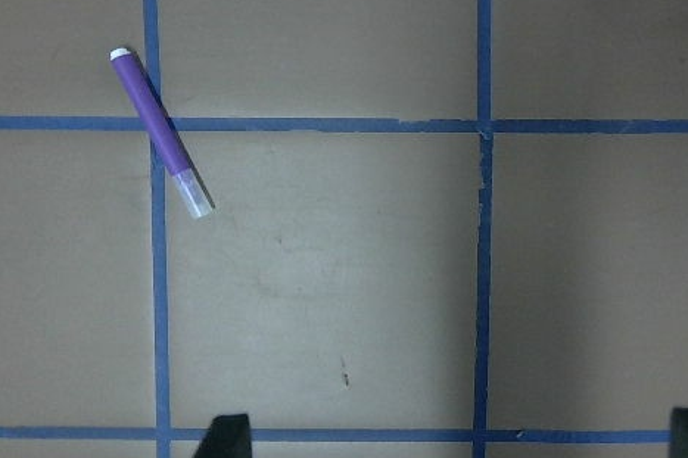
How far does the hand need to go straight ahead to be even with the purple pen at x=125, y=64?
34.1 centimeters.

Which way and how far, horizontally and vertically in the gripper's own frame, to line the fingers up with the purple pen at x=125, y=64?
To center the purple pen at x=125, y=64 on the tool axis, the gripper moves 21.4 centimeters left and 10.3 centimeters up.

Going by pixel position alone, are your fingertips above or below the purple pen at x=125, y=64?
The fingertips appear below the purple pen at x=125, y=64 in the 2D image.

